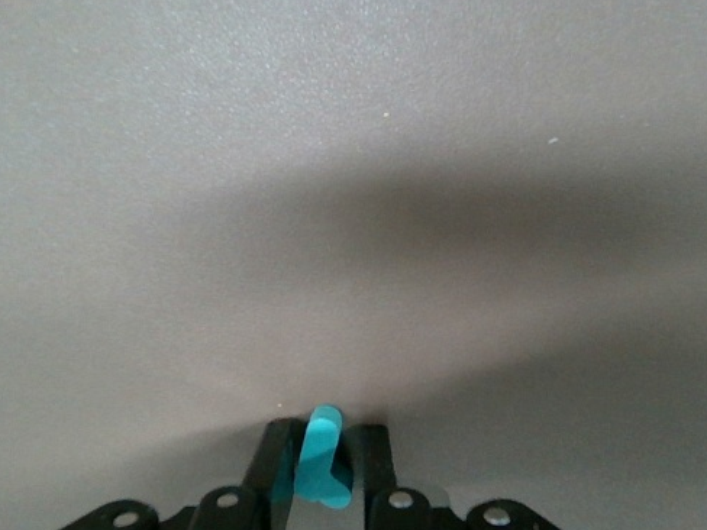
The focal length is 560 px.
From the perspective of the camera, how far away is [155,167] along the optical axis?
14.7cm

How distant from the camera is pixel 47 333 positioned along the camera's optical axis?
160mm

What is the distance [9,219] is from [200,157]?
5.7 centimetres

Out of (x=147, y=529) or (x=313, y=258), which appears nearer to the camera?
(x=147, y=529)

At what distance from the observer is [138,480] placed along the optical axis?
0.169 m

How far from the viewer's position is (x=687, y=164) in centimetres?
13.6

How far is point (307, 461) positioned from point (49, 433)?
80 millimetres

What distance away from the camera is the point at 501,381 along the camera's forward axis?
0.501ft

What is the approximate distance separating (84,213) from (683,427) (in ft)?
0.563

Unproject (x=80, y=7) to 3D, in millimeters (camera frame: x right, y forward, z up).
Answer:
(-69, 139, 65)

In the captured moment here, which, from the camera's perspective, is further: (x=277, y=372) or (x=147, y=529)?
(x=277, y=372)

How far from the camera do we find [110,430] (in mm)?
166

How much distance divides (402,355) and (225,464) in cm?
6.1

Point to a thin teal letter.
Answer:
[323, 465]

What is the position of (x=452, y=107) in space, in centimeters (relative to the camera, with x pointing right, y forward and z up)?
(2.5, 13.7, 3.9)

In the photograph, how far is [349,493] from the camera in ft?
0.493

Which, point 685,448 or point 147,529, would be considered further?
point 685,448

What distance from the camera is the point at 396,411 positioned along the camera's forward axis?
6.19 inches
